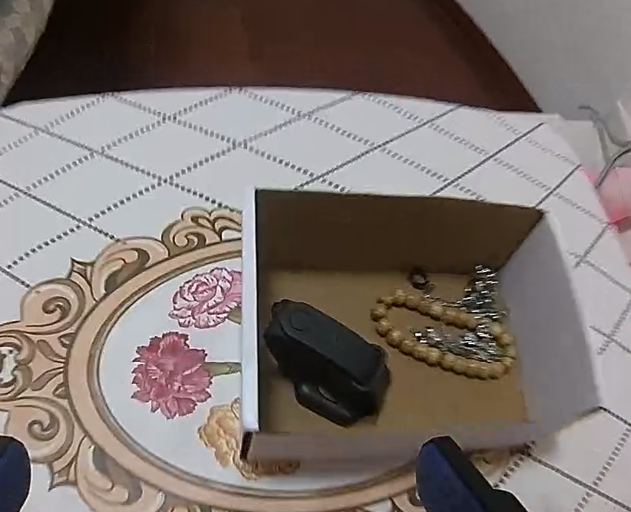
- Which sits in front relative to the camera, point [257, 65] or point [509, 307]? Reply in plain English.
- Between point [257, 65] and point [509, 307], the lens is nearest to point [509, 307].
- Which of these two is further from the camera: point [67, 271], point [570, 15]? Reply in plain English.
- In terms of distance to the camera, between point [67, 271] and point [570, 15] the larger belongs to point [570, 15].
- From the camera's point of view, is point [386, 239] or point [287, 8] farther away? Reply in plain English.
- Of point [287, 8] and point [386, 239], the one sitting further away is point [287, 8].
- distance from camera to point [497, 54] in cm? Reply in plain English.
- Point [497, 54] lies at roughly 126 cm from the camera.
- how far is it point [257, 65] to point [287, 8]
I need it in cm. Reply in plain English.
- The straight-line distance between point [257, 65] and point [287, 8] is 36 cm.
